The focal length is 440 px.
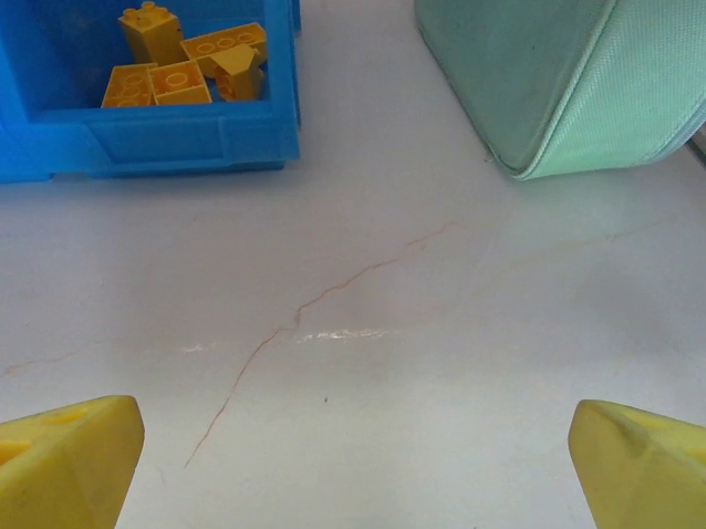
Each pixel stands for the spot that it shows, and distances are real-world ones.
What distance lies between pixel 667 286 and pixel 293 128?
221 mm

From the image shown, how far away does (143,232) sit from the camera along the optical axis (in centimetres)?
25.4

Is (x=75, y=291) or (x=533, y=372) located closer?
(x=533, y=372)

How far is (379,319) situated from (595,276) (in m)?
0.12

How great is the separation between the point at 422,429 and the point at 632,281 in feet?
0.48

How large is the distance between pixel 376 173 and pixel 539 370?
0.504 feet

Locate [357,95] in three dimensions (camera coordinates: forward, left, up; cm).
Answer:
(33.5, -0.4, 13.0)

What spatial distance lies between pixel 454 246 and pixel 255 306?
4.57 inches

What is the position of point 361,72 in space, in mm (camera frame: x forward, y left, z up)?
(355, -7, 157)

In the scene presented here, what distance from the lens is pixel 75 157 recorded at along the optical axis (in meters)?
0.24

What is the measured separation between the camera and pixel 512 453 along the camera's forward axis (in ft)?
0.60

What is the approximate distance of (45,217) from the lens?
261 millimetres

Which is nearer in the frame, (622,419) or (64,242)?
(622,419)

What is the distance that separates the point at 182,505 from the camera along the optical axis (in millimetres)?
172

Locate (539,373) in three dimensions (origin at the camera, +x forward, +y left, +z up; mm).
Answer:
(205, -88, -52)

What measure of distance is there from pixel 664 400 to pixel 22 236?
351 mm

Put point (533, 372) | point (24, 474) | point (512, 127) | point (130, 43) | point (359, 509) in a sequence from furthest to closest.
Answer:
point (130, 43) → point (512, 127) → point (533, 372) → point (359, 509) → point (24, 474)

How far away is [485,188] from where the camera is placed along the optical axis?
27.7 cm

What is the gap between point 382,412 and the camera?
194 mm

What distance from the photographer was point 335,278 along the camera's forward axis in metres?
0.24

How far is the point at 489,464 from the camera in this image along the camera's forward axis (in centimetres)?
18.2

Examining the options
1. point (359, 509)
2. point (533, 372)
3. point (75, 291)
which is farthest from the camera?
point (75, 291)

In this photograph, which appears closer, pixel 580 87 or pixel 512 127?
pixel 580 87
